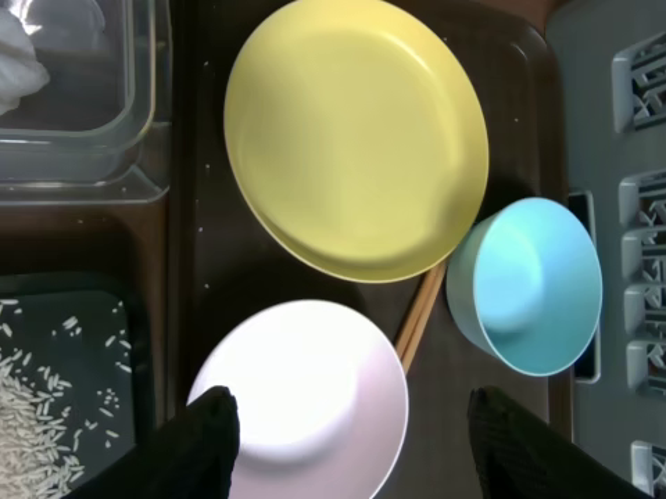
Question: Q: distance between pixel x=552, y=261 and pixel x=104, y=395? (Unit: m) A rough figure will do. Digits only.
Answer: 0.31

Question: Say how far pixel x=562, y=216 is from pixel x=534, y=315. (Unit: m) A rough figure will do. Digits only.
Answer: 0.08

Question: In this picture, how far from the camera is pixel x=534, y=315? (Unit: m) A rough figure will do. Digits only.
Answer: 0.34

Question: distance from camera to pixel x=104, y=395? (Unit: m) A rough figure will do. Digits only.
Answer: 0.24

